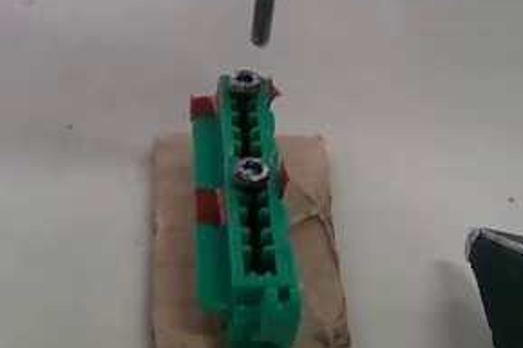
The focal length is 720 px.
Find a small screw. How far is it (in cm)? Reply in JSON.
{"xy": [252, 173], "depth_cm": 10.0}
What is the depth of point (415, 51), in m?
0.145
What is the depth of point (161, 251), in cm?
10.4
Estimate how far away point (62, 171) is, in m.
0.121
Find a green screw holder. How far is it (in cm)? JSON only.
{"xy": [248, 272], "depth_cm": 9.1}
